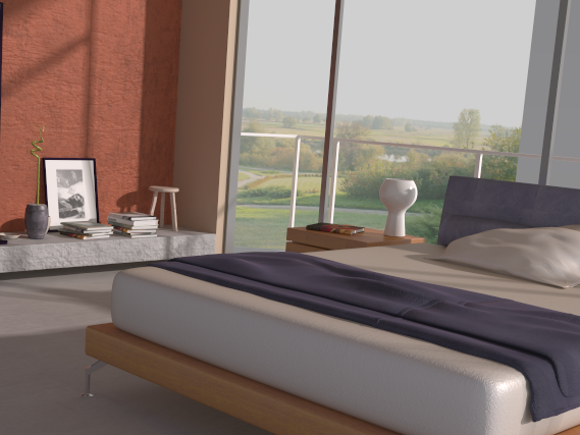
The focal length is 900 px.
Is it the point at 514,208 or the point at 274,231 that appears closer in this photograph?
the point at 514,208

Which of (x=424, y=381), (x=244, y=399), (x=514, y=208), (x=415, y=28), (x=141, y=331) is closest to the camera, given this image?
(x=424, y=381)

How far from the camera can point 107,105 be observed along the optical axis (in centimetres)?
701

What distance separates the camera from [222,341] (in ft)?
10.6

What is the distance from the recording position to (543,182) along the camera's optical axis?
5.38m

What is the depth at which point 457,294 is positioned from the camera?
3.57 meters

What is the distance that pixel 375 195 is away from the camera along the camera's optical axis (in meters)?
24.7

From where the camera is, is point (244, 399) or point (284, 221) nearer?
point (244, 399)

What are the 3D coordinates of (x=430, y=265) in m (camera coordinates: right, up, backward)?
(0.68, -0.23, -4.43)

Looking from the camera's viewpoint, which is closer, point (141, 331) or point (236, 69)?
point (141, 331)

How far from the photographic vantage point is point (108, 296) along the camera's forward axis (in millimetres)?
5823

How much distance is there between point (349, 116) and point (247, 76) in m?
2.90

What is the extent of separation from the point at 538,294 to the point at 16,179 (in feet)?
13.4

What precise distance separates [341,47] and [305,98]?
5.32 ft

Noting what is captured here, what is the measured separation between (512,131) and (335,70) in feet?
63.2

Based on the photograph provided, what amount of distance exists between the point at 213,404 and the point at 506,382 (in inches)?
43.8

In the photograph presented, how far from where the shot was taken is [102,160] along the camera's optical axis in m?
7.03

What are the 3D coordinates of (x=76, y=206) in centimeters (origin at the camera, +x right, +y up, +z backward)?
(-163, 9, -682)

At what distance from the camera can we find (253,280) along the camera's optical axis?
11.8 ft

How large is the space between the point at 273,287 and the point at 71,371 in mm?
1232

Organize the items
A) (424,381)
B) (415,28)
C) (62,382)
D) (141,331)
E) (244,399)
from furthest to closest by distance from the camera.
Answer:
(415,28)
(62,382)
(141,331)
(244,399)
(424,381)

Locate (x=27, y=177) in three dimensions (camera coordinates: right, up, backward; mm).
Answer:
(-1937, 294, -6569)

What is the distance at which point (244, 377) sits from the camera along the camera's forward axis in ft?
10.5
